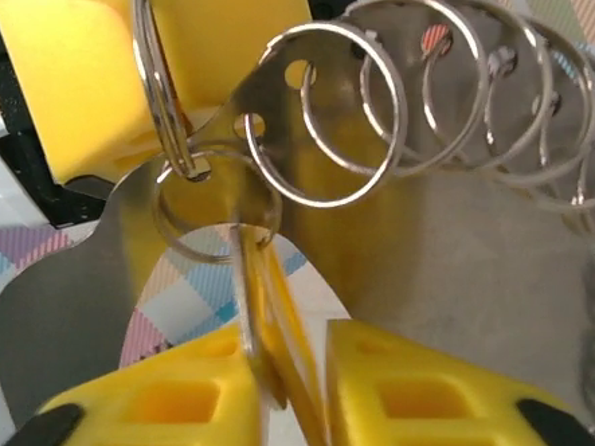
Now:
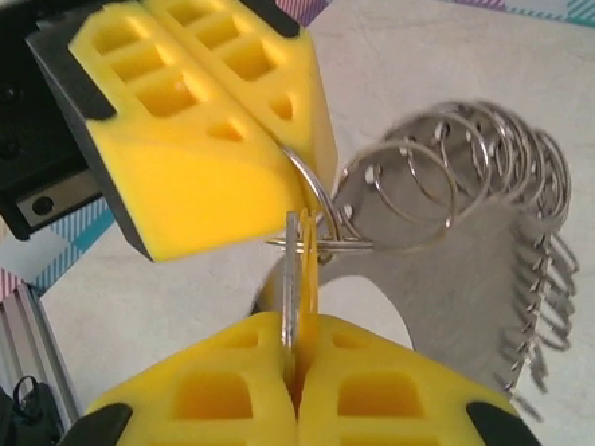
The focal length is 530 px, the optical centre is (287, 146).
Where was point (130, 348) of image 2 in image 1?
hidden
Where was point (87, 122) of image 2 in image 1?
moved
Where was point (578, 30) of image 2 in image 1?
out of view
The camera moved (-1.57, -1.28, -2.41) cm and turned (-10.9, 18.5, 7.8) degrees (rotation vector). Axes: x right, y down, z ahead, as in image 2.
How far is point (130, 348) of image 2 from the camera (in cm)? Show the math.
Same point in image 1: hidden, so can't triangulate
Depth by eye ≈ 62.6 cm
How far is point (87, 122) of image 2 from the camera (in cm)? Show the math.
Same point in image 1: it moved, so can't triangulate
Depth by eye ≈ 9.3 cm
